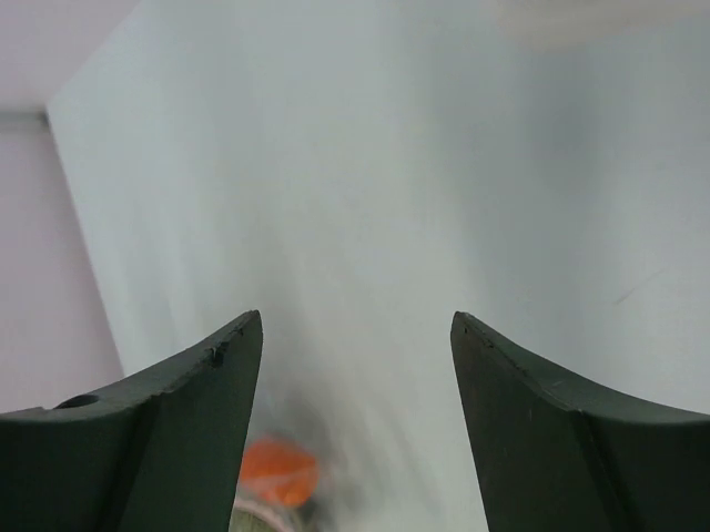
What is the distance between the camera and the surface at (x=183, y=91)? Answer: Around 49.8 cm.
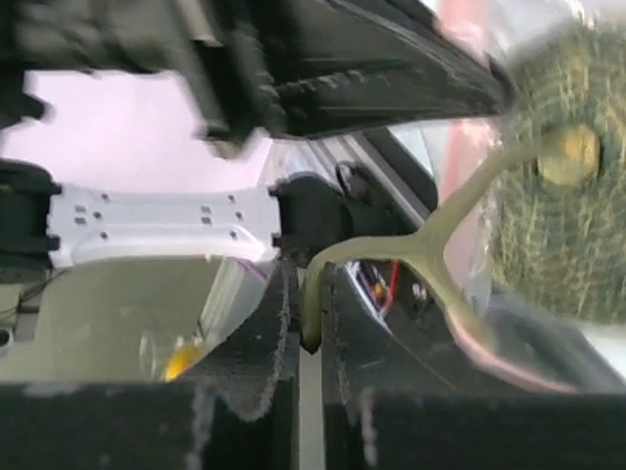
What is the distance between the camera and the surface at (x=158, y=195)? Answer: Around 54.7 cm.
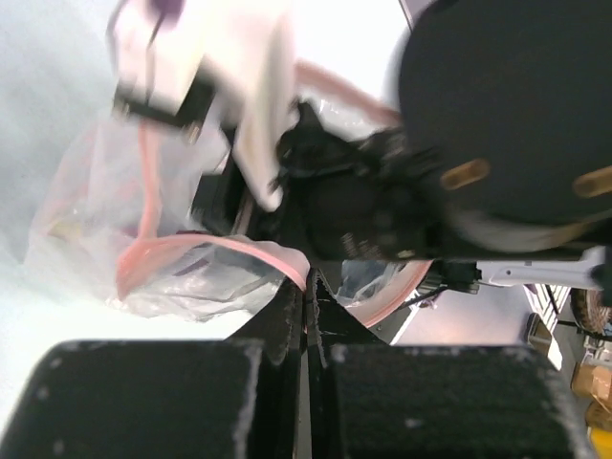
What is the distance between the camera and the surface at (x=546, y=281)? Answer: Around 40.3 cm.
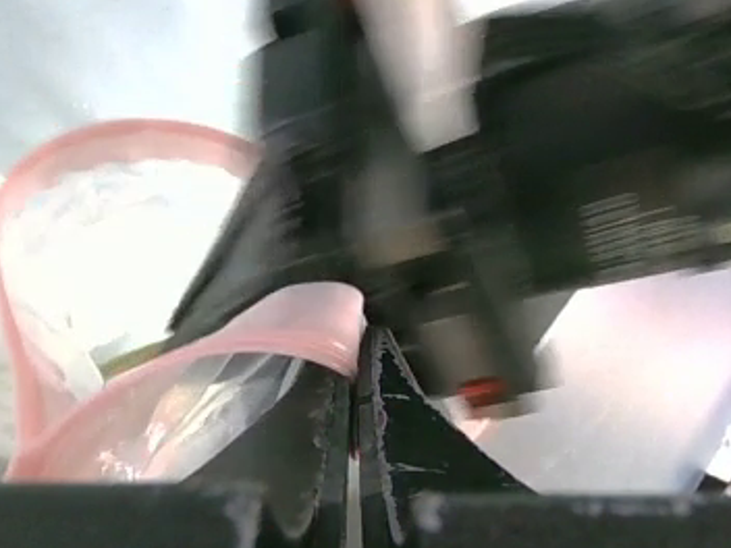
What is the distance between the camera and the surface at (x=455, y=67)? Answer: Around 12.7 cm.
